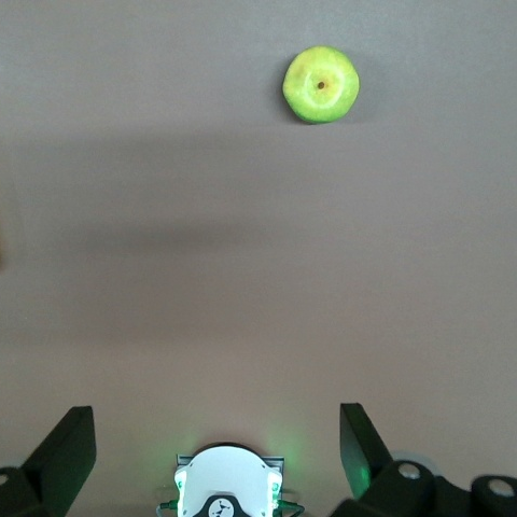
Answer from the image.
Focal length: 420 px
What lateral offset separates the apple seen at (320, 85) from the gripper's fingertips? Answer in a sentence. To be in line with the apple seen at (320, 85), the fingertips should slide 93 millimeters right.
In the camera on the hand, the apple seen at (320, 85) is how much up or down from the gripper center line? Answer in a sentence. In the end effector frame, the vertical misalignment between the approach axis and the apple seen at (320, 85) is 210 millimeters up.
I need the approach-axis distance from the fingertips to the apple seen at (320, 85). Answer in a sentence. Along where the gripper points, the separation between its tips and the apple seen at (320, 85) is 299 millimeters.
